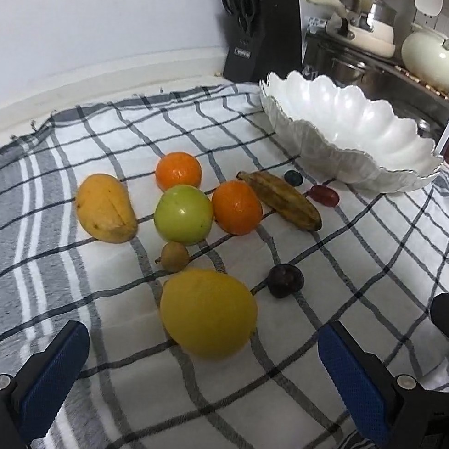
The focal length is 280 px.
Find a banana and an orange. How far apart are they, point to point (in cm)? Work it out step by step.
Banana: pixel (272, 188), depth ≈ 26.3 cm
Orange: pixel (236, 205), depth ≈ 22.6 cm
Offset across the image ≈ 4.5 cm
Depth offset = 26.3 - 22.6 = 3.7 cm
Total distance = sqrt(offset across the image^2 + depth offset^2) = sqrt(4.5^2 + 3.7^2) = 5.8 cm
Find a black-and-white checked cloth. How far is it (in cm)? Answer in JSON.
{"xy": [159, 435], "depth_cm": 14.5}
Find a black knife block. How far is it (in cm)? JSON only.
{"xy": [274, 46], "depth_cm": 43.0}
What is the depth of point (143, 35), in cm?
40.5
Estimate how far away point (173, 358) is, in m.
0.179
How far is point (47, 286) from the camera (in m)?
0.204
